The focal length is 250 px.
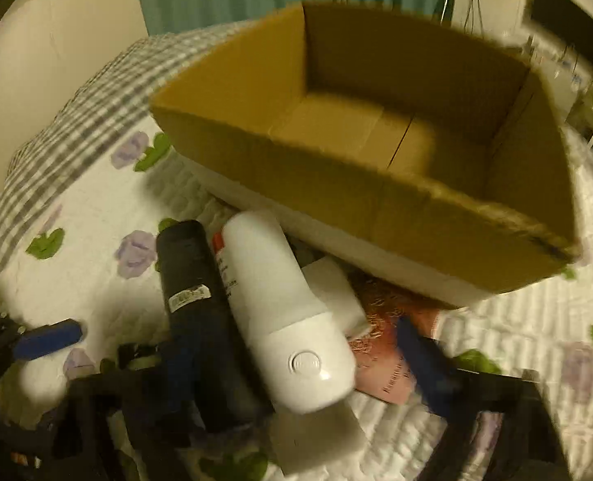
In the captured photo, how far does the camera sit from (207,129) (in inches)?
3.80

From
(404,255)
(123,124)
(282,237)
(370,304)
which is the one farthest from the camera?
(123,124)

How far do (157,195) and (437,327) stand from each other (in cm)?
24.5

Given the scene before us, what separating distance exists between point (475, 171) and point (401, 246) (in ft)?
0.538

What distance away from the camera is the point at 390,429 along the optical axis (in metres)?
0.110

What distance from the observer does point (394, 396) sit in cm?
12.2

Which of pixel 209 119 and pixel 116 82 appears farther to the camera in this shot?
pixel 116 82

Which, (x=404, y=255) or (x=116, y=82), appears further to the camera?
(x=116, y=82)

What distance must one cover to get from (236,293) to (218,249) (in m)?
0.045

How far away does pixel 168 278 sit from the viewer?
15.5 cm

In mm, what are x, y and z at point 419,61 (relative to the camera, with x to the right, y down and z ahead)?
(109, -162, 165)

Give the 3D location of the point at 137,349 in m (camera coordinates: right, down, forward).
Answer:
(-0.108, 0.073, 0.135)

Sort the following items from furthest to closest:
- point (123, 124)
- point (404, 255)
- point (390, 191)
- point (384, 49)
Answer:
point (123, 124), point (384, 49), point (404, 255), point (390, 191)

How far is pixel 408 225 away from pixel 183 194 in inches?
7.50

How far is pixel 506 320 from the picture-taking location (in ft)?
0.402

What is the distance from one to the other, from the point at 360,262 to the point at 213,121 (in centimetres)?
9.9

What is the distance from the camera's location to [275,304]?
0.339ft

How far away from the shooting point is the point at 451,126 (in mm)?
204

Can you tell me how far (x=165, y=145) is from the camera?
0.710 ft

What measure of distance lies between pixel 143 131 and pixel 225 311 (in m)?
0.211

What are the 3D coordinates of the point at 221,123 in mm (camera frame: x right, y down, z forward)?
(-29, -45, 88)

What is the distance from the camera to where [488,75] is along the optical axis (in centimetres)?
13.2
